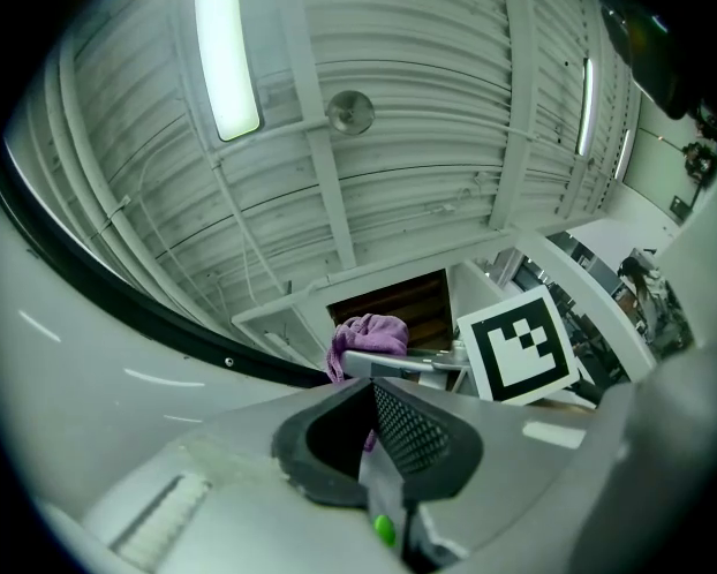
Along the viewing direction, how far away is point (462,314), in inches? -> Approximately 70.0 inches
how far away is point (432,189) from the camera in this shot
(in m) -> Approximately 1.242 metres
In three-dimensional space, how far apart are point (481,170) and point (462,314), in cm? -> Approximately 148.2 centimetres
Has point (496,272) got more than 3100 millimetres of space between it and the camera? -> Yep
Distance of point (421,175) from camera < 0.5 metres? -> Nope
